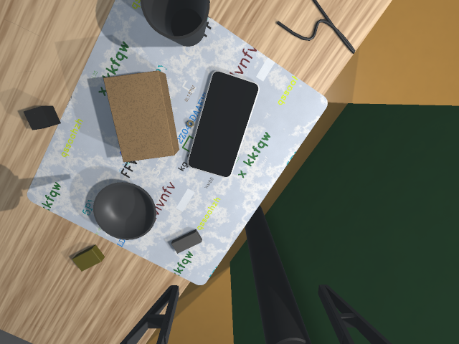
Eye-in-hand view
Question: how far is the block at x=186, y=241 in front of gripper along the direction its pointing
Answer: Approx. 293 millimetres.

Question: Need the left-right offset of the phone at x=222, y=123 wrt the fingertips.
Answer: Left: 18 millimetres.

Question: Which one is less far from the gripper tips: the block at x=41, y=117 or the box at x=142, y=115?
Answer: The box.

